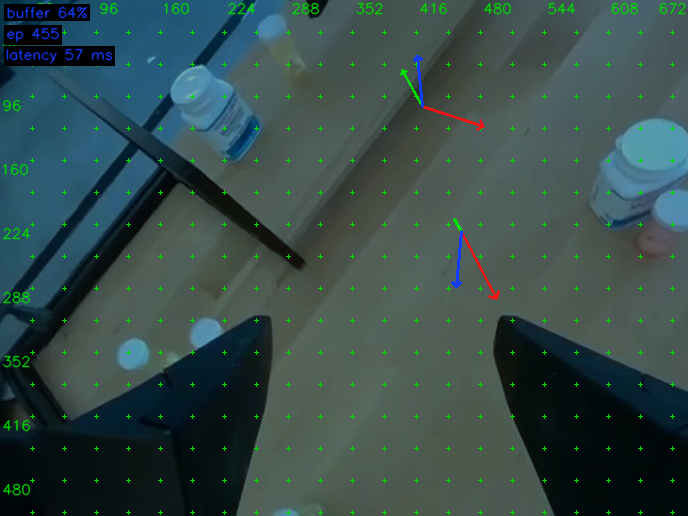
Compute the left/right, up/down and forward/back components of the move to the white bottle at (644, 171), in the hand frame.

right: 18.9 cm / up: 0.9 cm / forward: 20.5 cm

